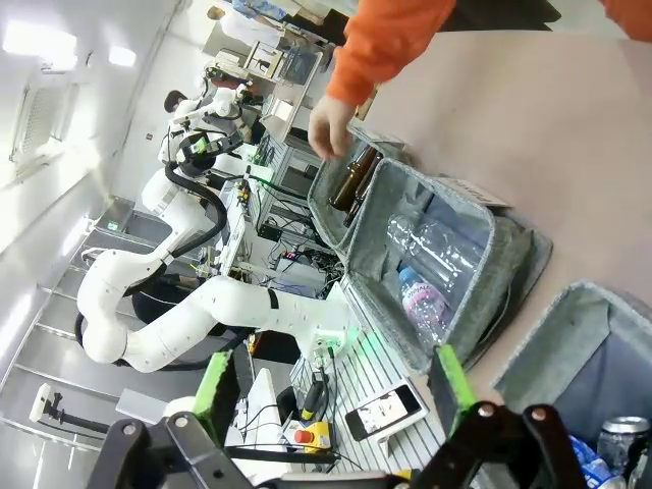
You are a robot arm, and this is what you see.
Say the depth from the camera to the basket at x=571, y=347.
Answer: ~0.3 m
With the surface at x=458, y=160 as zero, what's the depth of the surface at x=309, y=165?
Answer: ~2.1 m
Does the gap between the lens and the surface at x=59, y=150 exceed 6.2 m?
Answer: no
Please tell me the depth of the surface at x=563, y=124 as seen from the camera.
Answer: ~0.4 m
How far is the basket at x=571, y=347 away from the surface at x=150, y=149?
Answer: ~5.8 m
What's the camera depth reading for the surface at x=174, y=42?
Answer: ~4.3 m
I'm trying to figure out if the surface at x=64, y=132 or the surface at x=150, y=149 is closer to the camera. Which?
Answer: the surface at x=64, y=132
